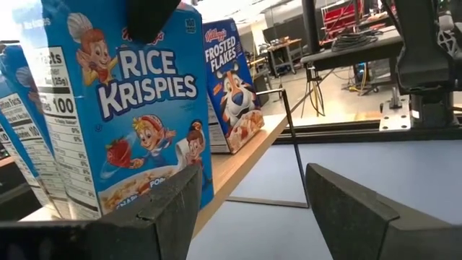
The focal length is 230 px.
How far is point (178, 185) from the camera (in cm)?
8.0
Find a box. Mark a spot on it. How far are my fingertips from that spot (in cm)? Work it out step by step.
Where the fingertips would meet: pixel (254, 173), depth ~ 11.0 cm
Box: pixel (234, 113), depth ~ 22.8 cm
Ahead = object depth - fingertip depth = 22.8 - 11.0 = 11.8 cm
Right of the fingertips ~ -0.8 cm
Down from the fingertips ~ -3.8 cm
Straight-line distance = sqrt(ahead**2 + right**2 + down**2) = sqrt(11.8**2 + (-0.8)**2 + (-3.8)**2) = 12.4 cm
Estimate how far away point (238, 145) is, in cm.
22.9
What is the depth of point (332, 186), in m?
0.082
